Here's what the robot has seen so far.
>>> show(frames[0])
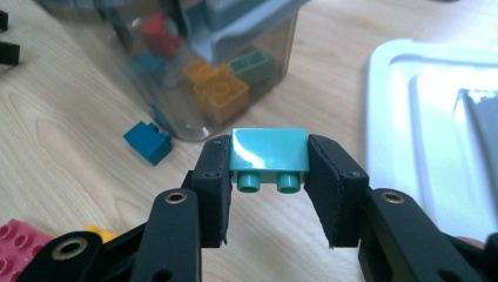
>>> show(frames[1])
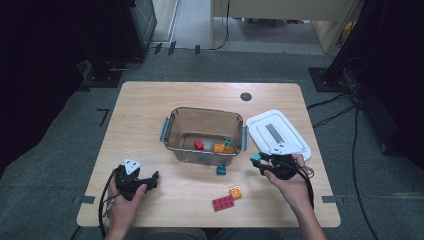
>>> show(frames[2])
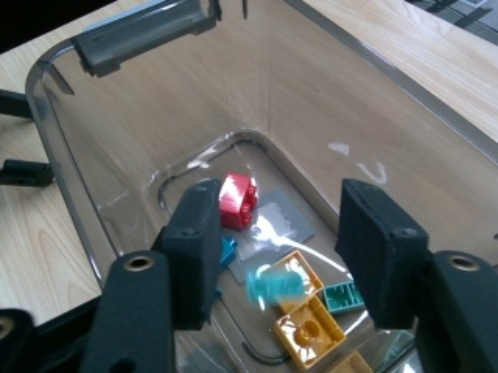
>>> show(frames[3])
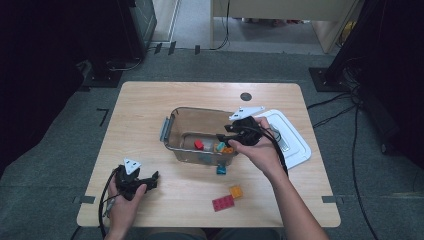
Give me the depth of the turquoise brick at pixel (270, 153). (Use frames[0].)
90 mm

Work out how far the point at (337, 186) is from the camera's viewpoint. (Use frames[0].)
71 mm

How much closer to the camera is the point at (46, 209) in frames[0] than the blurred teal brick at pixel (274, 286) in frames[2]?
52 mm

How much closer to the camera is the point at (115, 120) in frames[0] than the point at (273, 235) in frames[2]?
36 mm

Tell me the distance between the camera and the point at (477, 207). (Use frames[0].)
154 mm

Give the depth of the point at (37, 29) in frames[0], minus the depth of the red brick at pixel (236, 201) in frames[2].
79 mm

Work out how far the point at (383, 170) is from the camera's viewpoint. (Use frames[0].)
170 mm

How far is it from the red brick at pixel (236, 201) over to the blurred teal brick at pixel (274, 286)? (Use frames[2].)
67 mm

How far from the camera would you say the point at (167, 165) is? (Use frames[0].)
198 mm

